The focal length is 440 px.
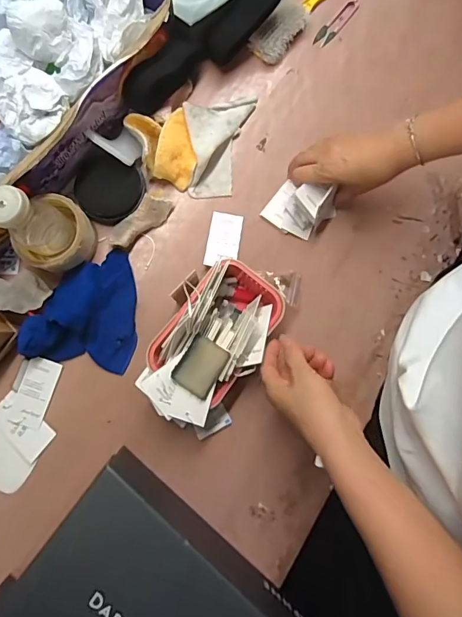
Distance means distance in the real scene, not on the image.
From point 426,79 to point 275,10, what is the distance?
251 mm

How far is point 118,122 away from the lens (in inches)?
21.57

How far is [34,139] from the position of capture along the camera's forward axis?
1.416 ft

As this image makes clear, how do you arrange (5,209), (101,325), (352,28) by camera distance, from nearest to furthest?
(5,209) < (101,325) < (352,28)

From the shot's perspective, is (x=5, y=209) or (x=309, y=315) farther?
(x=309, y=315)

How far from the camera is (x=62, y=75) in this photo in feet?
1.401

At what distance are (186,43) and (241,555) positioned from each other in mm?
627

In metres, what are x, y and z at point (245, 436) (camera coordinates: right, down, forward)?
(0.011, 0.139, 0.581)

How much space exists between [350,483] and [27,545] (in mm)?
387

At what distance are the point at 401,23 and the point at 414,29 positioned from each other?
0.84 inches

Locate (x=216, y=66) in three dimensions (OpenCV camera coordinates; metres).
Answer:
(-0.023, -0.369, 0.591)

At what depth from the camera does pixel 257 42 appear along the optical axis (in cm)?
56.8

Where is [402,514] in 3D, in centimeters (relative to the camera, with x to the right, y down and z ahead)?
(12.8, 14.6, 39.7)

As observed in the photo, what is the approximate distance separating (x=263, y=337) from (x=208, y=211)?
185 mm

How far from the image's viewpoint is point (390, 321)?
597 millimetres

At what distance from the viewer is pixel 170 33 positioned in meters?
0.504

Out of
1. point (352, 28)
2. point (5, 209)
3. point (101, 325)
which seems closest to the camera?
point (5, 209)

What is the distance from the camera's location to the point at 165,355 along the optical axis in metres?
0.527

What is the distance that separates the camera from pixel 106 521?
1.551 feet

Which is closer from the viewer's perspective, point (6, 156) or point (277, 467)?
point (6, 156)

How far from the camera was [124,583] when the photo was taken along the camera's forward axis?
0.483 metres

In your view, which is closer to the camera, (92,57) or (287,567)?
(92,57)

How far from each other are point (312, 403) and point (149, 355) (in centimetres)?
19.3
